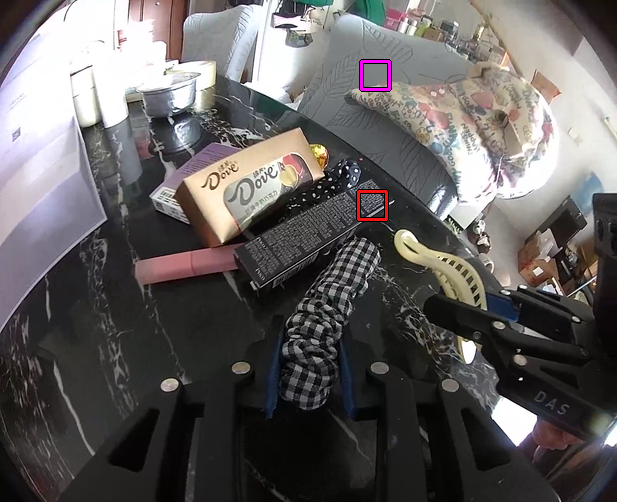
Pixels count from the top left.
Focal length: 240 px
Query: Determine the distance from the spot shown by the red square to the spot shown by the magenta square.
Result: 38.5cm.
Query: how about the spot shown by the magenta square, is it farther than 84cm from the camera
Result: No.
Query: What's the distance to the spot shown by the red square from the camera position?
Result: 15.6cm.
